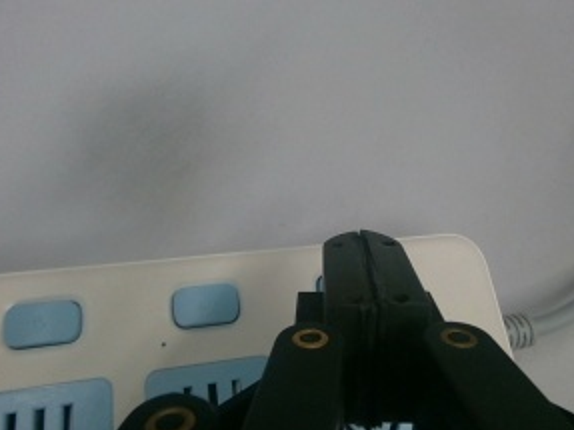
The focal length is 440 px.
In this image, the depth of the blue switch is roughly 126 mm.
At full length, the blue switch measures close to 19 mm.
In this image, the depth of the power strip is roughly 124 mm.
